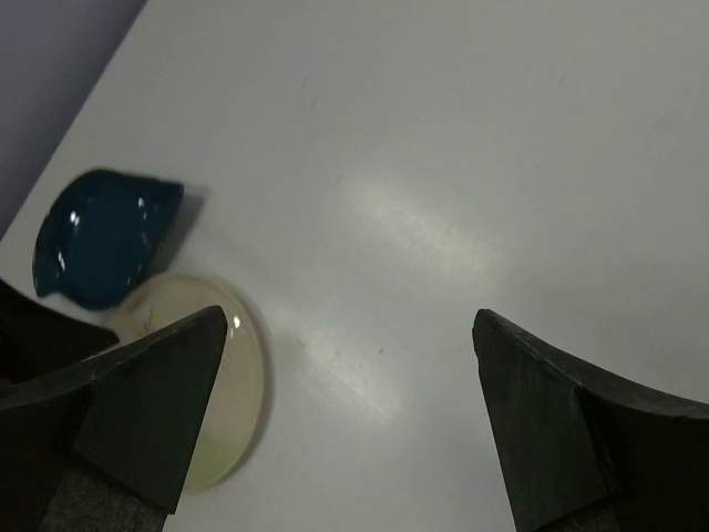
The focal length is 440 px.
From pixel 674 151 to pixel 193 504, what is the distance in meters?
0.502

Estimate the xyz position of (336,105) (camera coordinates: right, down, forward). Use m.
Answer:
(-0.026, -0.150, 0.413)

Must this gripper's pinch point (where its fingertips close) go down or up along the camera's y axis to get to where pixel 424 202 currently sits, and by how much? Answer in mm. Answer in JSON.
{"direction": "up", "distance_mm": 71}

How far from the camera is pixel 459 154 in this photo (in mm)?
365

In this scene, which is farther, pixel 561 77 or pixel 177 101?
pixel 177 101

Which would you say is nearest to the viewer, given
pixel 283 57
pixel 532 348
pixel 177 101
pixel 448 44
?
pixel 532 348

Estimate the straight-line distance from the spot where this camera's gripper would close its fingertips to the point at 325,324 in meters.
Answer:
0.240

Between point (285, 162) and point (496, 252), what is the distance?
0.716 ft

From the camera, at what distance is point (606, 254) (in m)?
0.317

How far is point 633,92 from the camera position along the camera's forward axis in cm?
32.6

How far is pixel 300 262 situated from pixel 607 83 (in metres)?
0.291

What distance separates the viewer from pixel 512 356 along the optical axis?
0.110 metres

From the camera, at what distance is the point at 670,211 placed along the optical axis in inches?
12.07

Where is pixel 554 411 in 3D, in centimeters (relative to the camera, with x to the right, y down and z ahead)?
(3.8, 2.9, 8.5)

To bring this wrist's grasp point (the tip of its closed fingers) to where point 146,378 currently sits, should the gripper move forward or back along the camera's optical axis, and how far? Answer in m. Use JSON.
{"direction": "back", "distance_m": 0.052}

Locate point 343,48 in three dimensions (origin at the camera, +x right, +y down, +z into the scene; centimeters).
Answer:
(-1.9, -20.9, 42.0)

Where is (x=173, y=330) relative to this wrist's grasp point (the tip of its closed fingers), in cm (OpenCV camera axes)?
(-4.5, -0.1, -3.4)

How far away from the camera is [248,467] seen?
0.390 metres

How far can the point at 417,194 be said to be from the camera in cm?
37.3

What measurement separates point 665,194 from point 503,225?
11.3 centimetres

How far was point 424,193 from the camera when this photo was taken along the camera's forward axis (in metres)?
0.371

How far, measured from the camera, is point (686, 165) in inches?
12.10

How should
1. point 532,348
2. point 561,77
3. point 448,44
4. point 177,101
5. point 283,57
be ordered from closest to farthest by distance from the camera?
point 532,348 → point 561,77 → point 448,44 → point 283,57 → point 177,101

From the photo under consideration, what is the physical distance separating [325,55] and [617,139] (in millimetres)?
274

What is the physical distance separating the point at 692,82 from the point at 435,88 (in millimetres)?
190

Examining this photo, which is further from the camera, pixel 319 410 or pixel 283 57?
pixel 283 57

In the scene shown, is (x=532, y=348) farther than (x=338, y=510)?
No
